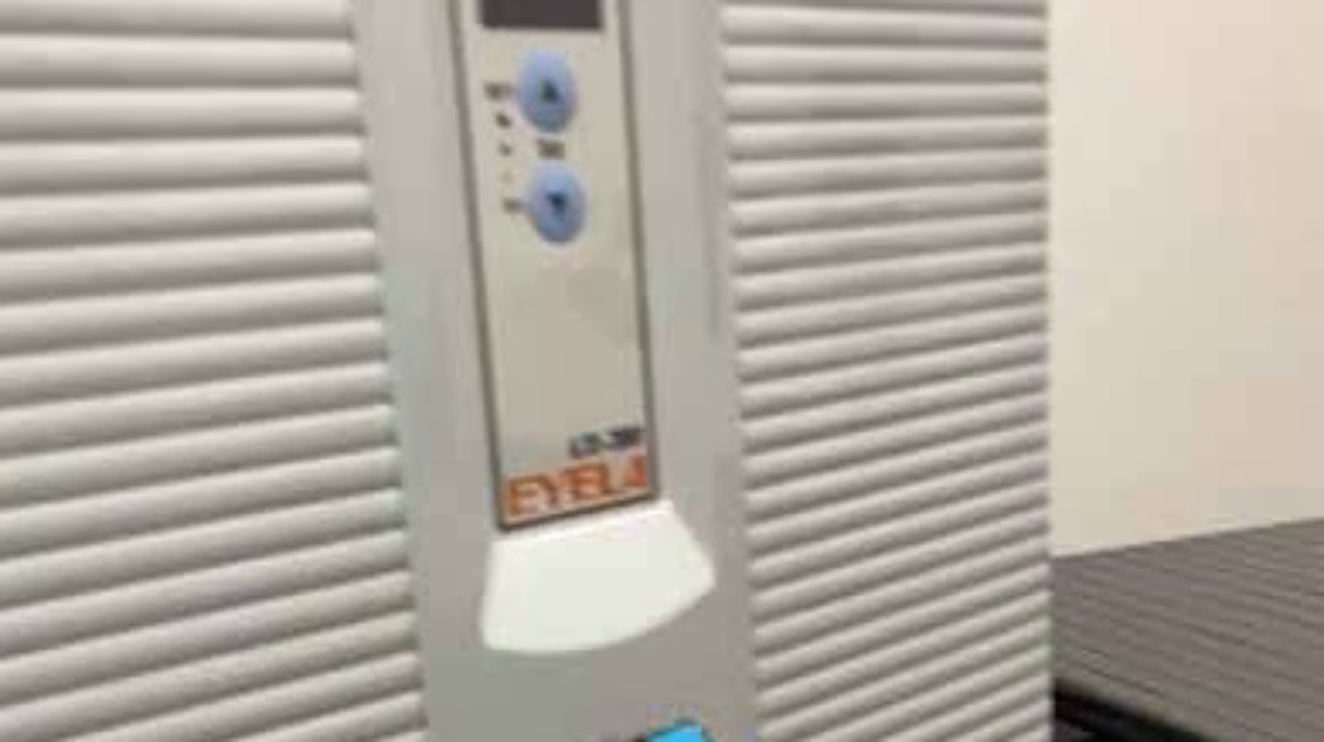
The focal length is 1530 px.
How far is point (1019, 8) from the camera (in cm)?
32.2
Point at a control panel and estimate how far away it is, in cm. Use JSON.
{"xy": [559, 287], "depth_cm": 26.4}
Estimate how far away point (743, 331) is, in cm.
28.9
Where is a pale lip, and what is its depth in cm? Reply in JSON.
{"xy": [593, 580], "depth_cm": 27.5}
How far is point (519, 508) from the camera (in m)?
0.27
